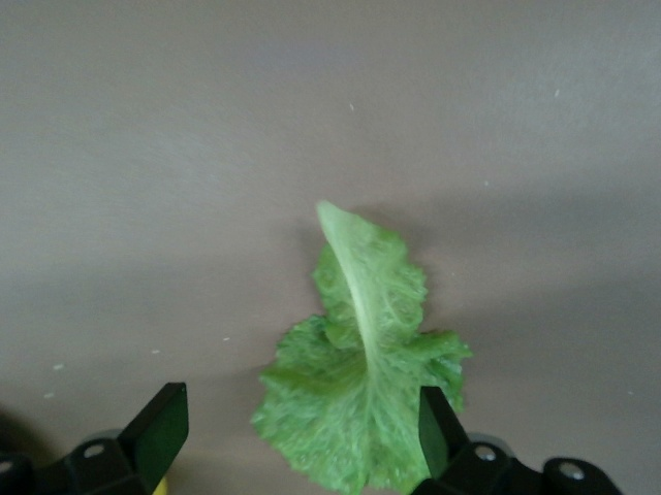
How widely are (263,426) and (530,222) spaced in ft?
0.603

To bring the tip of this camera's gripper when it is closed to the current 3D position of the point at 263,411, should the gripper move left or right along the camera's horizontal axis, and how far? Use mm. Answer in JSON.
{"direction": "left", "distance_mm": 28}

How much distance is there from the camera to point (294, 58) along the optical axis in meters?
0.203

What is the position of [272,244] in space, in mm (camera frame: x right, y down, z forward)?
(-33, -2, 218)

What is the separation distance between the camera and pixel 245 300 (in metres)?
0.223

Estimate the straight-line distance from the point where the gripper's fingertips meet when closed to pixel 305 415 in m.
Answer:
0.061

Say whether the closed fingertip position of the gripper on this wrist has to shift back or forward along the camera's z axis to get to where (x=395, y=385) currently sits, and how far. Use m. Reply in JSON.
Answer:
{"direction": "forward", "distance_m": 0.045}

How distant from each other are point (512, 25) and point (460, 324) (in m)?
0.155

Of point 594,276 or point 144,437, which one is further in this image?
point 594,276

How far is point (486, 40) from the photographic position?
197mm

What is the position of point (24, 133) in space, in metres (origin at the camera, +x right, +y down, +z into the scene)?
(-0.168, -0.063, 0.215)

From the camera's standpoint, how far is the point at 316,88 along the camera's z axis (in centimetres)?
20.4

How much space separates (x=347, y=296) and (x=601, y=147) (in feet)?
0.492

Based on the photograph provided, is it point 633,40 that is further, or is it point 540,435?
point 540,435

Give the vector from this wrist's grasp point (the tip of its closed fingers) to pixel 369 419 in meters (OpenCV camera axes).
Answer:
(0.030, 0.032, 0.051)

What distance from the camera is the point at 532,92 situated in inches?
7.85

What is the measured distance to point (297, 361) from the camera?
22.1cm

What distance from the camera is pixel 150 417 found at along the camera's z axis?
12.3 cm

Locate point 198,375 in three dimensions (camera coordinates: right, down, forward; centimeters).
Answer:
(-7.8, 7.4, 23.1)

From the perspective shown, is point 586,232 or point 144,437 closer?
point 144,437

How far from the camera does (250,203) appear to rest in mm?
215

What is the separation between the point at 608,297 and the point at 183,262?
23.2cm

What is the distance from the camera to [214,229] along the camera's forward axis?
218 millimetres

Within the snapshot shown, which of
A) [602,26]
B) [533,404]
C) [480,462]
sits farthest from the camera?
[533,404]

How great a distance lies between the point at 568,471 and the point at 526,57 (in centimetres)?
18.5

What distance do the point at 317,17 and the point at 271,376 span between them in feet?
0.618

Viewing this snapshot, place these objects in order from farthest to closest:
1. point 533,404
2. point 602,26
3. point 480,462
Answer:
point 533,404, point 602,26, point 480,462
